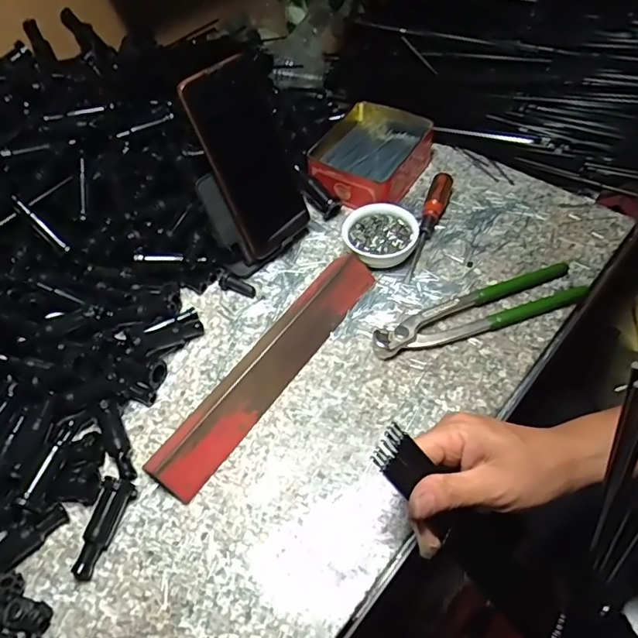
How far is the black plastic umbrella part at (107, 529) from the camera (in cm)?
36.8
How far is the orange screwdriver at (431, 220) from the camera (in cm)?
52.0
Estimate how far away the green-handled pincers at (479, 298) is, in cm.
46.5
